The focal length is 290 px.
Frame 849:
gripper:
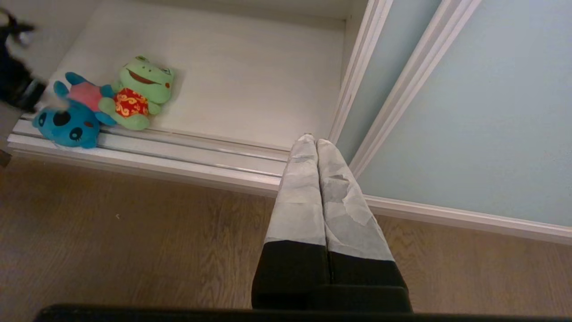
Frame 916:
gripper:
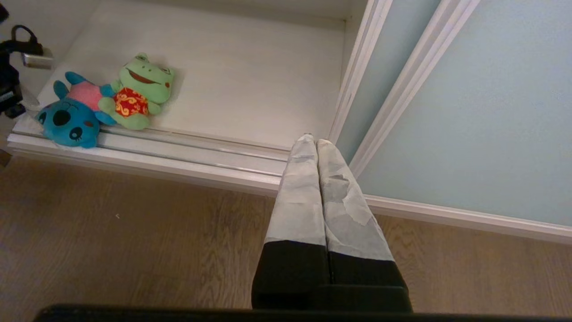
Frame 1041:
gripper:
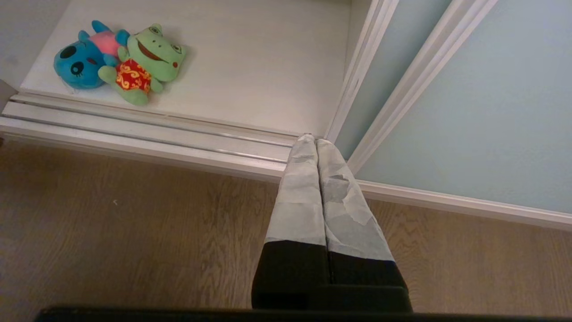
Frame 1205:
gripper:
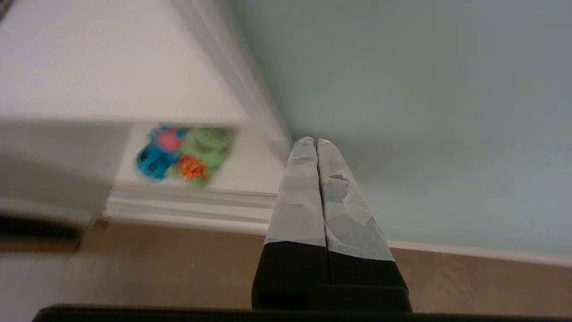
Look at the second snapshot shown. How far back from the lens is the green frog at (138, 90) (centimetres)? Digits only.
70.9
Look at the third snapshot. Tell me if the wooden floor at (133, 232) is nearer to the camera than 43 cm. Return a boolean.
False
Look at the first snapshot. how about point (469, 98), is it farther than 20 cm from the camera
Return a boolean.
True
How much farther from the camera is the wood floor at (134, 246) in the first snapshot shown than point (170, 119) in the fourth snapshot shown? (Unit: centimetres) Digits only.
33.3
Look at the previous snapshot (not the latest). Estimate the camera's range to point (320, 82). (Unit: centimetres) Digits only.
77.5
